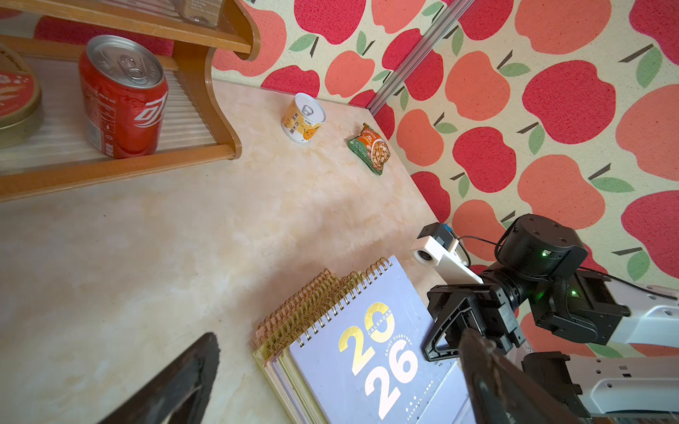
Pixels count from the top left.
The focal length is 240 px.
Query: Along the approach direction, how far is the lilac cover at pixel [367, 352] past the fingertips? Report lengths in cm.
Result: 9 cm ahead.
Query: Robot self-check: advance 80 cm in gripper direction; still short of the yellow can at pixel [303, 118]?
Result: no
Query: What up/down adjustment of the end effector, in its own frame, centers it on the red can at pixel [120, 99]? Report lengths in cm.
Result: It's 7 cm up in the gripper's frame.
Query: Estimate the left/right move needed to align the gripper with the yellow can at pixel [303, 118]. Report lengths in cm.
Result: Close to 6 cm to the left.
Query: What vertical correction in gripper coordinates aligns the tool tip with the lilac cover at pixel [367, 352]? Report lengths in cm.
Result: Go 15 cm down.
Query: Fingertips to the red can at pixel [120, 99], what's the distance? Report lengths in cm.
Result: Distance is 27 cm.
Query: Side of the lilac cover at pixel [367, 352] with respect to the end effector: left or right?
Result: right
